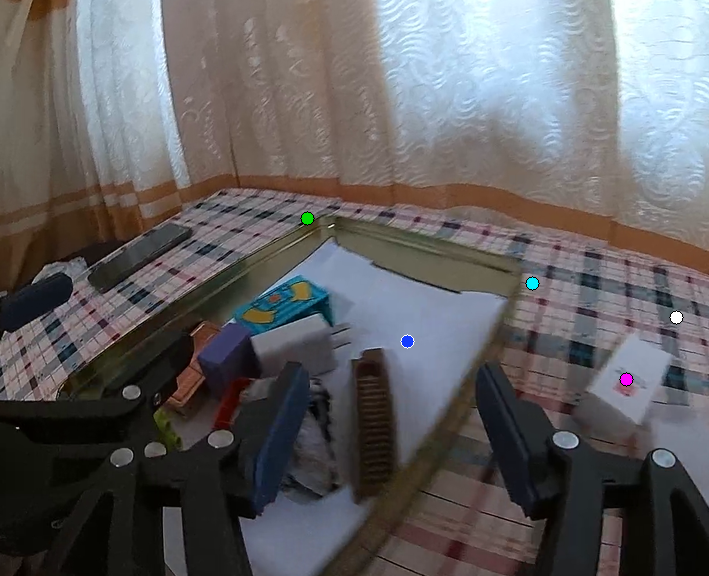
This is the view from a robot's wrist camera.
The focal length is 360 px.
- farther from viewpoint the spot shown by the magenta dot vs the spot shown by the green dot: the spot shown by the green dot
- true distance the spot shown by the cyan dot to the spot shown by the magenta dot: 14.8 cm
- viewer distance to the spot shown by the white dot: 22.7 cm
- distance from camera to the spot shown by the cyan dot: 30.0 cm
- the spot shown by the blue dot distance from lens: 25.1 cm
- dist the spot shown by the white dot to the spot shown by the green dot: 44.8 cm
